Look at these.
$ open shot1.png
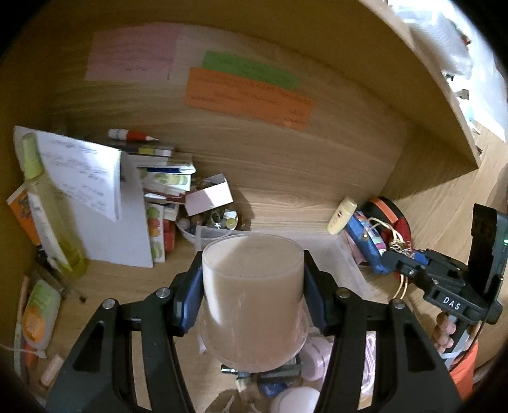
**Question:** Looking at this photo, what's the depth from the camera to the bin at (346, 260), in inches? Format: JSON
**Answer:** {"result_in": 12.1}

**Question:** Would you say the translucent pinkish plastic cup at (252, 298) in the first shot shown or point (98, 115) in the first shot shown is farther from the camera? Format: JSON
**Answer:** {"result": "point (98, 115) in the first shot shown"}

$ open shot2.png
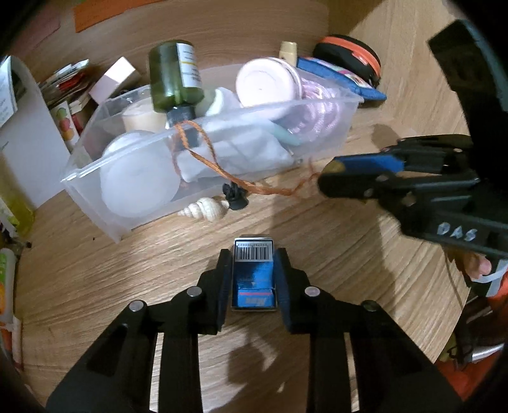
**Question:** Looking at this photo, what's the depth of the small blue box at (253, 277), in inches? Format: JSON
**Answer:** {"result_in": 4.6}

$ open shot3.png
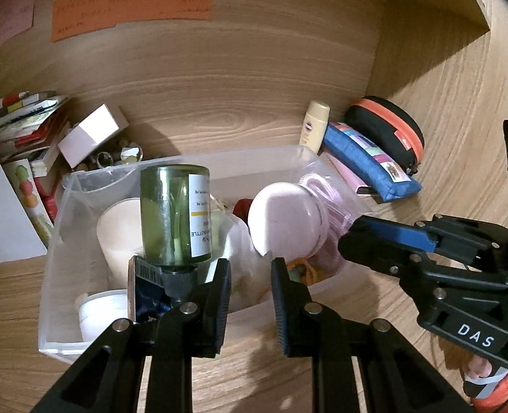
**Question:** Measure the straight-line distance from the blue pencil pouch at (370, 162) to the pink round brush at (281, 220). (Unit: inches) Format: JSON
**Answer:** {"result_in": 8.3}

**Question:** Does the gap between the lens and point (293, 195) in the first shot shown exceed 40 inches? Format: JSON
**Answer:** {"result": false}

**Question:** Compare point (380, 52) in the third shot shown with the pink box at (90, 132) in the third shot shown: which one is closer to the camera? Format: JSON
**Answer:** {"result": "pink box at (90, 132) in the third shot shown"}

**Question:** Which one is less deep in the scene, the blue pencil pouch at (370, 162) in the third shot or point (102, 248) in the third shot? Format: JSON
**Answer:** {"result": "point (102, 248) in the third shot"}

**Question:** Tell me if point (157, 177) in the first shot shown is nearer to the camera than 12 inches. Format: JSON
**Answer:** {"result": true}

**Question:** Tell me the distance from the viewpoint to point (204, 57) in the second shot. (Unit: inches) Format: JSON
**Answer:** {"result_in": 10.8}

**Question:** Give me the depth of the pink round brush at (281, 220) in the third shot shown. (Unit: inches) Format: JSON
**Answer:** {"result_in": 6.3}

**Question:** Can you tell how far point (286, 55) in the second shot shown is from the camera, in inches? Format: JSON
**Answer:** {"result_in": 11.7}

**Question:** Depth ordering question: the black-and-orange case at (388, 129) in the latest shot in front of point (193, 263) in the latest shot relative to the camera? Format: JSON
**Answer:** {"result": false}

